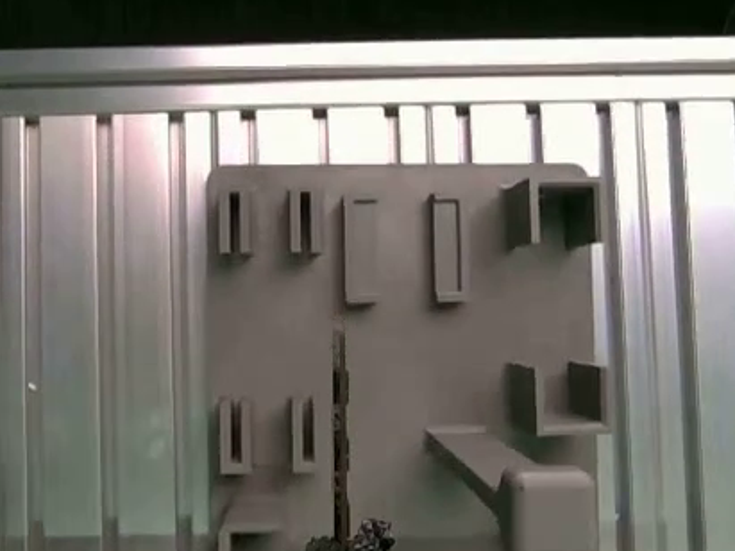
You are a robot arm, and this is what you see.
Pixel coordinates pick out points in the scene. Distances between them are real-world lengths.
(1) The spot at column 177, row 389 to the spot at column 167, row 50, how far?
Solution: 18.5 centimetres
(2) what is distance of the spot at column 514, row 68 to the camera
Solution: 40.7 centimetres
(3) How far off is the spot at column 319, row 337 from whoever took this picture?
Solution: 37.8 centimetres
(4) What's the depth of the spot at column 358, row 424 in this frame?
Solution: 37.8 centimetres
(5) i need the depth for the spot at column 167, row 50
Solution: 38.1 centimetres
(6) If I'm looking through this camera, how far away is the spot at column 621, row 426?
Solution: 40.2 centimetres
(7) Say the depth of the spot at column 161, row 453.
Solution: 37.1 centimetres
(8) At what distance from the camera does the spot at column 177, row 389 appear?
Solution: 37.3 centimetres
